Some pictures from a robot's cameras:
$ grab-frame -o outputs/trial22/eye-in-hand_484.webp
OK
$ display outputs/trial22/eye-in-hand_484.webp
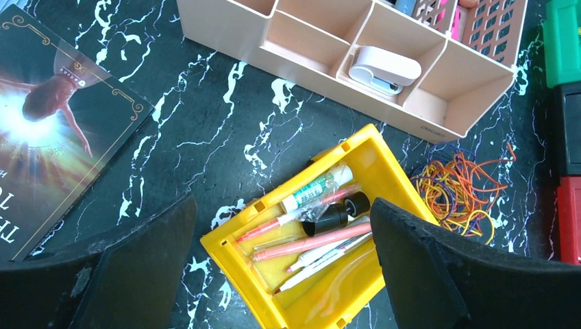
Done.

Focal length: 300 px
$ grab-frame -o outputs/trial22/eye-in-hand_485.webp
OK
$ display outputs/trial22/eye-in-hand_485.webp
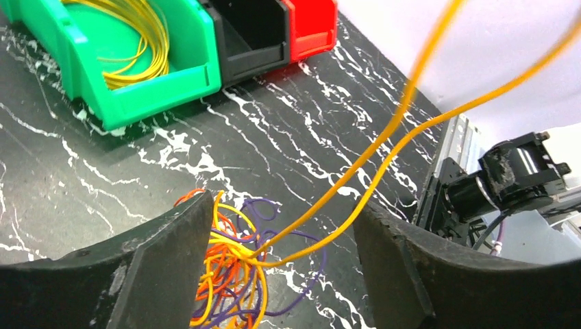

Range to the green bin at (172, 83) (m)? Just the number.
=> 0.263
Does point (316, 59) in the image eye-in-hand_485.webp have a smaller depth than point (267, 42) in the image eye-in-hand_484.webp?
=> No
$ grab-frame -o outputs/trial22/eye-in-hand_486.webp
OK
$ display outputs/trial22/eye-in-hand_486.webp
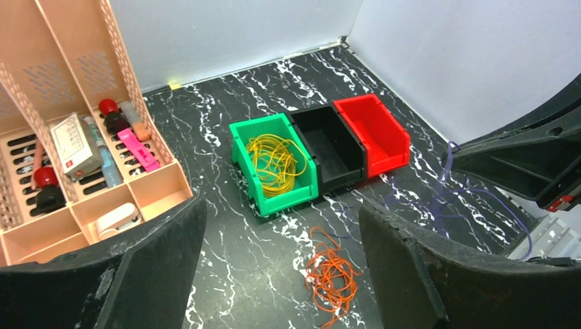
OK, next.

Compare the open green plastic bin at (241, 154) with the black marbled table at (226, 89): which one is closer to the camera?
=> open green plastic bin
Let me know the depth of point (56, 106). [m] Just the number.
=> 0.561
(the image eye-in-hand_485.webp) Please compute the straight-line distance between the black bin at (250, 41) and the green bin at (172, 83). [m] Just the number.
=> 0.174
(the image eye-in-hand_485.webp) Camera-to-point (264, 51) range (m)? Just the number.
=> 0.348
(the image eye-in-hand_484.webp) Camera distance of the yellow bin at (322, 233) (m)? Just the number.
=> 0.292
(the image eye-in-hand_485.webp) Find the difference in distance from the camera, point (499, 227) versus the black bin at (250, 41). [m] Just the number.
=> 0.097
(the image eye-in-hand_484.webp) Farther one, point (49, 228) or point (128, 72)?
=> point (128, 72)
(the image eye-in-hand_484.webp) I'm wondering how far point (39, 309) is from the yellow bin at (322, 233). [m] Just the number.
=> 0.252
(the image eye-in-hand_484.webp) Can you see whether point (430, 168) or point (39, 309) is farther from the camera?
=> point (430, 168)
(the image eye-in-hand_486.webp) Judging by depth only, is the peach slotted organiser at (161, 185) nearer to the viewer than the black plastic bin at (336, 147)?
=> Yes
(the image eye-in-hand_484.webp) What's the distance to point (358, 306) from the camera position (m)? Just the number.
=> 0.237
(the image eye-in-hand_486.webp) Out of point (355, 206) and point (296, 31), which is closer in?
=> point (355, 206)
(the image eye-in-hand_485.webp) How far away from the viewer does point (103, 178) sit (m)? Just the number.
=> 0.238
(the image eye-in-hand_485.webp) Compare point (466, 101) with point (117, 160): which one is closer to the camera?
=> point (117, 160)
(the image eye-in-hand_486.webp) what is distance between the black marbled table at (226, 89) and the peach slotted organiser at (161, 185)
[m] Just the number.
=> 0.331
